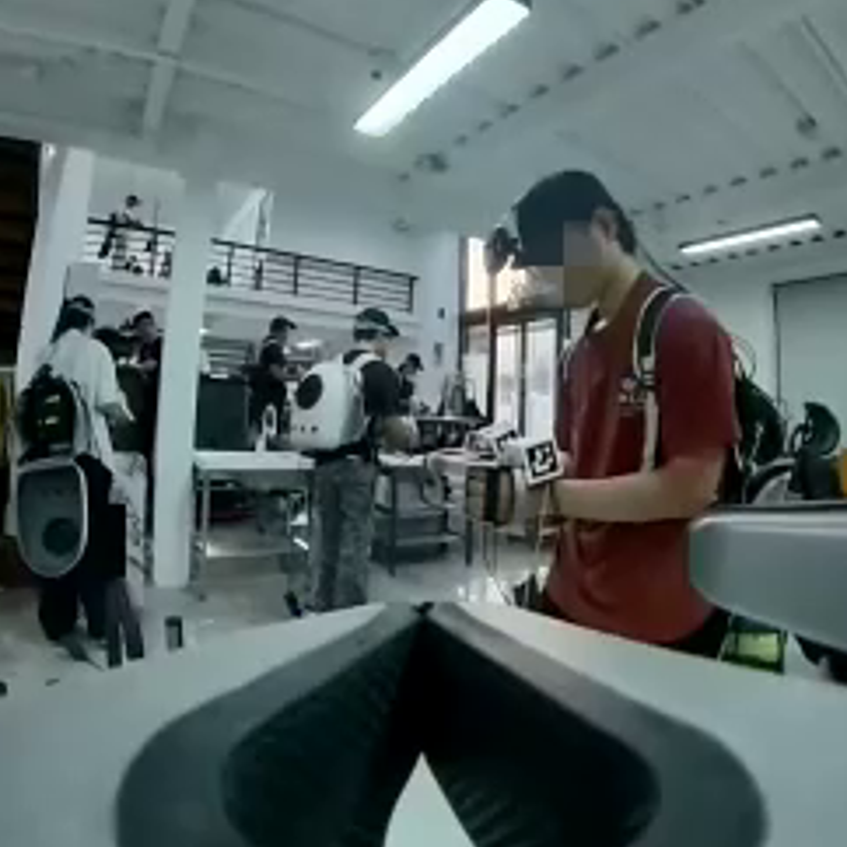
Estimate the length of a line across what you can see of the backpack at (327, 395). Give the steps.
Real size ≈ 41.8 cm
Opposite edges: (327, 362), (327, 449)
Size in pixels = 449 − 362 = 87 px
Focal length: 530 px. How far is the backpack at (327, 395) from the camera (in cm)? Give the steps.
Depth = focal length × real size ÷ size in pixels = 530 × 41.8 ÷ 87 = 254.6 cm
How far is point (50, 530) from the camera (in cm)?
183.1
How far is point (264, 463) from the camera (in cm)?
320.6
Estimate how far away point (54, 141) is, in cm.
268.9
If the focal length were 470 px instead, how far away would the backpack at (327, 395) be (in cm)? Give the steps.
Depth = focal length × real size ÷ size in pixels = 470 × 41.8 ÷ 87 = 225.8 cm
